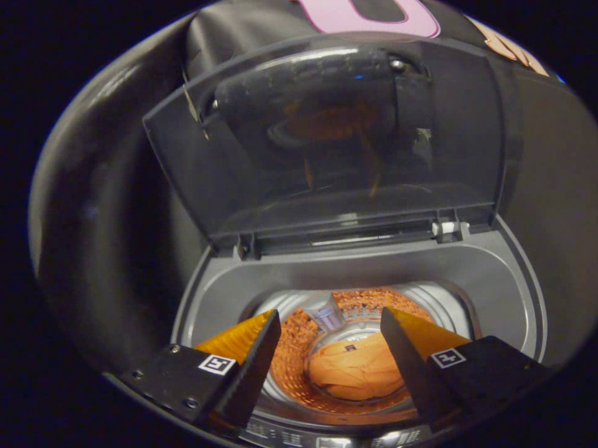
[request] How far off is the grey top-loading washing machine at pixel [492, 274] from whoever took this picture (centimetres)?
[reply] approximately 12.5 centimetres
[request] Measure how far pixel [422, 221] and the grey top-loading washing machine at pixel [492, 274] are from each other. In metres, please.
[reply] approximately 0.103 metres
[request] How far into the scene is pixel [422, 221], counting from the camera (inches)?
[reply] approximately 7.4 inches
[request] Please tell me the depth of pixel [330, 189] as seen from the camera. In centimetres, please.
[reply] approximately 18.9 centimetres
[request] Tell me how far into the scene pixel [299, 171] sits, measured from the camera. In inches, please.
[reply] approximately 7.1 inches
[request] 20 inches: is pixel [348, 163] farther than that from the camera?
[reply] no
